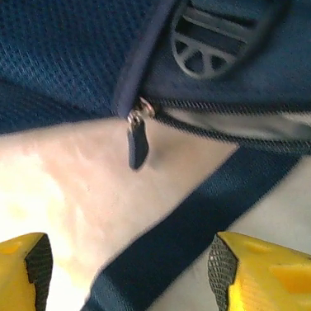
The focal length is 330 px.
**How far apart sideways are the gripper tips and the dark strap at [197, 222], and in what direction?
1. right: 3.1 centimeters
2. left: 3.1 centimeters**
1

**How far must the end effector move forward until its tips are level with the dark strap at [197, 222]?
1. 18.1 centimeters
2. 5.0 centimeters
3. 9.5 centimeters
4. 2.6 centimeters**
2

